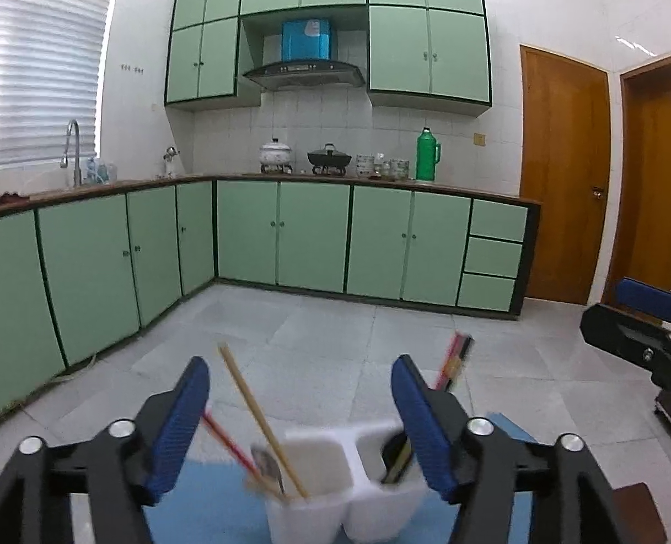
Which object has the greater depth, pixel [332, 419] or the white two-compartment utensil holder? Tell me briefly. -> Looks like pixel [332, 419].
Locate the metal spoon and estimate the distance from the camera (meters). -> [267, 465], 0.24 metres
